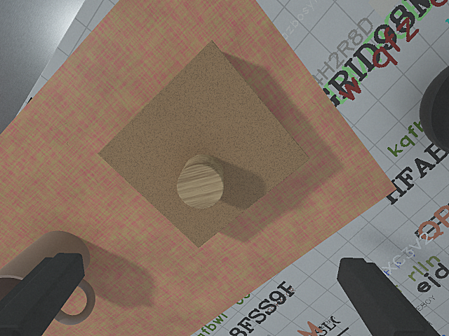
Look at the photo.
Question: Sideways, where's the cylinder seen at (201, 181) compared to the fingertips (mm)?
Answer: 12 mm left

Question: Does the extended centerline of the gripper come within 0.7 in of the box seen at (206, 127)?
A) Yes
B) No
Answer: B

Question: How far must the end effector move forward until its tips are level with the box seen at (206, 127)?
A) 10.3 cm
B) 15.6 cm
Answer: B

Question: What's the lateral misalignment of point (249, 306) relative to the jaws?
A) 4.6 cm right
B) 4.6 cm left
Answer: A

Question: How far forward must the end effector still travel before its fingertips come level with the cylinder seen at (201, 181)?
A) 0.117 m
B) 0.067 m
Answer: A

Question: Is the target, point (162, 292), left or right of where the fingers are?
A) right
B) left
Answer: B

